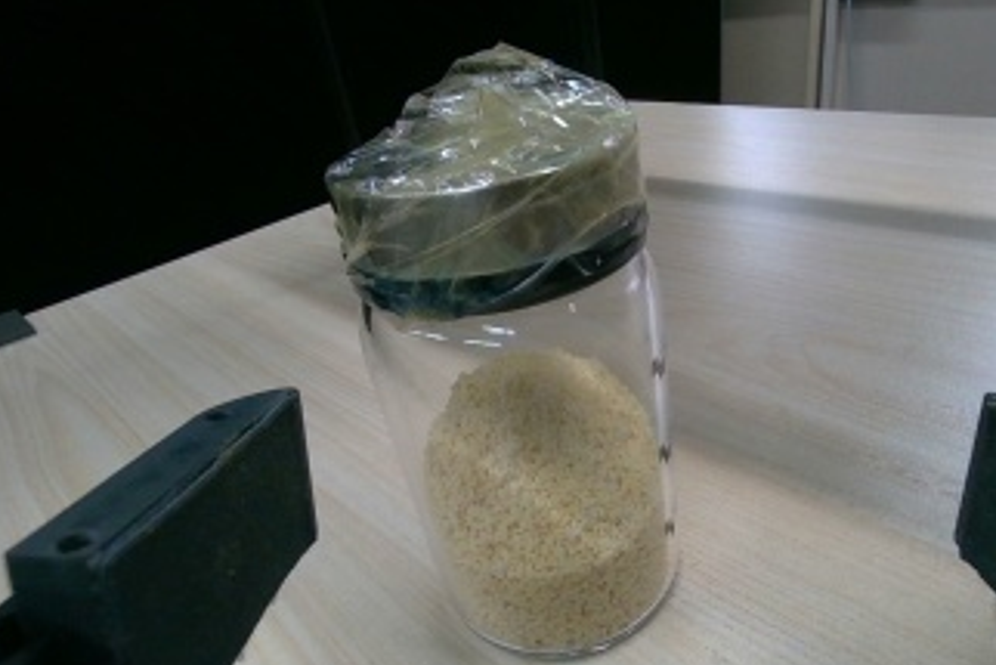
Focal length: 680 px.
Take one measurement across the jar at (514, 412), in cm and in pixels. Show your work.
Real span ≈ 12.3 cm
Edges: (469, 57), (546, 652)
Span in pixels = √((546 − 469)² + (652 − 57)²) = 600 px
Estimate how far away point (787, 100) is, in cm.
171.4
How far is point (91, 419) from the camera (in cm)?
26.8
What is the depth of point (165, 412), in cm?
26.4
